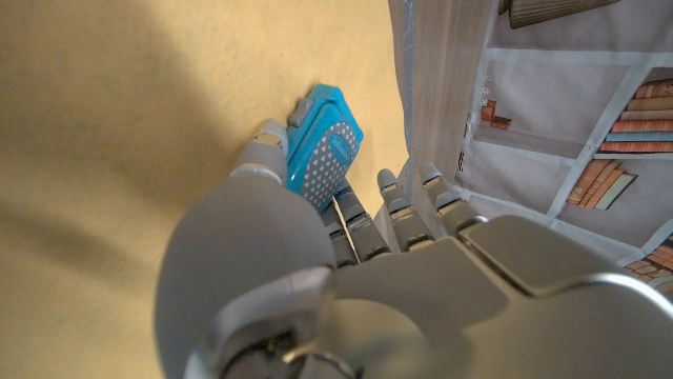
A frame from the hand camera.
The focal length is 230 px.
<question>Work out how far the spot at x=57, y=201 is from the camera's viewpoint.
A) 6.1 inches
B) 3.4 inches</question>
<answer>B) 3.4 inches</answer>
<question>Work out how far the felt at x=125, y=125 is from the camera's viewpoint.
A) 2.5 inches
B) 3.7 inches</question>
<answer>B) 3.7 inches</answer>
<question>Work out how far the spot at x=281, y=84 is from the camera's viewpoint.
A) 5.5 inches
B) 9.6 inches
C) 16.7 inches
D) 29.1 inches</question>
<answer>A) 5.5 inches</answer>
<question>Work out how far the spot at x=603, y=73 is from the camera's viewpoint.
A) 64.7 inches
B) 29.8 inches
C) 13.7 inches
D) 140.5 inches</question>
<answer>C) 13.7 inches</answer>
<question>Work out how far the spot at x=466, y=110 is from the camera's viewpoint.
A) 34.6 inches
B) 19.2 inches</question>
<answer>B) 19.2 inches</answer>
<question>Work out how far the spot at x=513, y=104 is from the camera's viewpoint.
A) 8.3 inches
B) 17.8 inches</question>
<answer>B) 17.8 inches</answer>
